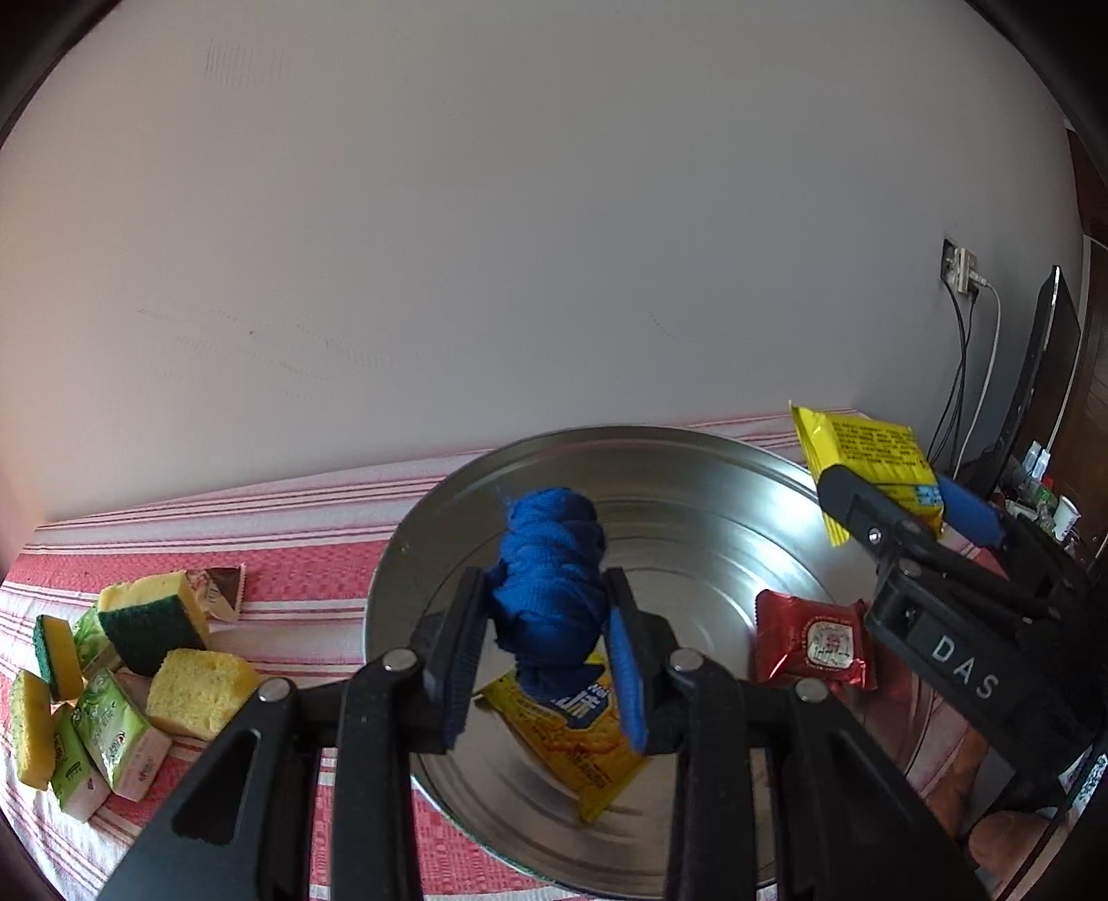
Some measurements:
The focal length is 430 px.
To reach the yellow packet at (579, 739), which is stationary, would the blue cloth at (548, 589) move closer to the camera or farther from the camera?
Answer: farther
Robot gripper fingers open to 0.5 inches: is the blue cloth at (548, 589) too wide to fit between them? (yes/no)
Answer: yes
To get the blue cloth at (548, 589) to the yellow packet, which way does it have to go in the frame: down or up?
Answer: down
